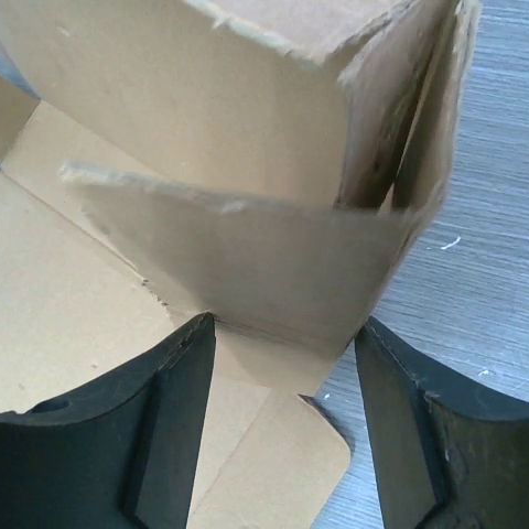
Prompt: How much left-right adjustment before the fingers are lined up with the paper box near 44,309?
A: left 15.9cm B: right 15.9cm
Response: A

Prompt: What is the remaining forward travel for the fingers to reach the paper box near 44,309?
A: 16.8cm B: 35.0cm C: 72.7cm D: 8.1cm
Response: D

